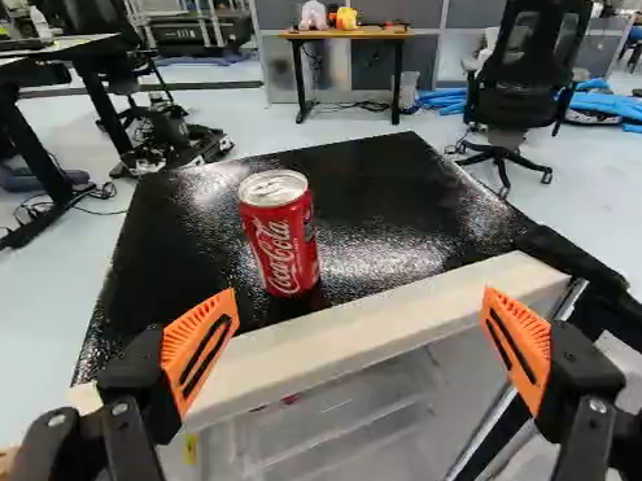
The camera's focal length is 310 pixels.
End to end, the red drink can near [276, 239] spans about 4.5in.
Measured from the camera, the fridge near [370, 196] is 16.5in away.
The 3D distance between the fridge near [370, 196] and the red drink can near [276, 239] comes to 7.9in.
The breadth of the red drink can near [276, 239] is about 2.1in.
